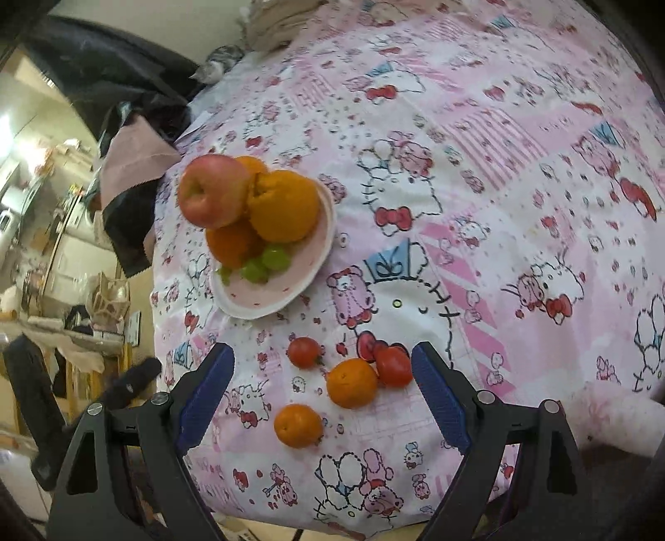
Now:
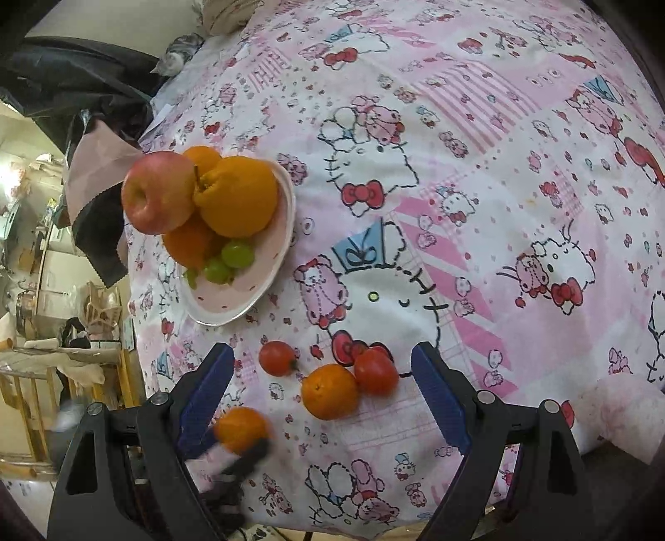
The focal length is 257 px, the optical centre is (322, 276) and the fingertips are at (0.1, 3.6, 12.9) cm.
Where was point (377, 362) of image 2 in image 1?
[396, 359]
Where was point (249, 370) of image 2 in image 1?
[274, 363]
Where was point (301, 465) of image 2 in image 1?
[314, 455]
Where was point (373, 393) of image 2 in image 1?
[390, 386]
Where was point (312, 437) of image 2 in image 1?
[329, 428]
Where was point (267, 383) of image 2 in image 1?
[291, 377]
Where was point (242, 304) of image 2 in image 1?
[275, 303]
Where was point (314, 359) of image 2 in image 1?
[338, 355]
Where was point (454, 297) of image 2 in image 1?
[465, 307]
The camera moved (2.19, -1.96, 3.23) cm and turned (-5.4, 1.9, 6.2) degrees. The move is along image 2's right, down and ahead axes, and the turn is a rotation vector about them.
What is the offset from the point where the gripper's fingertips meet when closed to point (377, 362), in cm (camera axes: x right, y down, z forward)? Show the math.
Same point in image 1: (396, 359)
Lens distortion: small
With the camera's turn undone = (396, 359) rotated by (5.4, -1.9, -6.2) degrees = (392, 325)
Parallax in y = 325 − 362 = -37 px
Pixels from centre = 325 − 276 = 49 px
Depth = (focal length × move down − pixels from centre × move ahead) / parallax = (257 × (-1.96) − 49 × 3.23) / (-37) = (-503.72 − 158.27) / (-37) = -661.99 / (-37) = 17.9 cm
Right of the camera ≈ 4.1 cm
Down from the camera ≈ 6.3 cm
Offset = (right, down, depth) − fingertips = (4.1, 6.3, 17.9) − (0.1, 3.6, 12.9) = (4.0, 2.7, 5.0) cm
If I closed now, would that point be between the fingertips? no
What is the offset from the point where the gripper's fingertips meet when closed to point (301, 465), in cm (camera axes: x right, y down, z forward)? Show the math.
Same point in image 1: (314, 455)
Lens distortion: too large to triangulate
Estimated depth ≈ 18.9 cm
Right of the camera ≈ -1.9 cm
Down from the camera ≈ 17.3 cm
Offset = (right, down, depth) − fingertips = (-1.9, 17.3, 18.9) − (0.1, 3.6, 12.9) = (-2.0, 13.7, 6.0) cm
If I closed now, would that point be between the fingertips? no
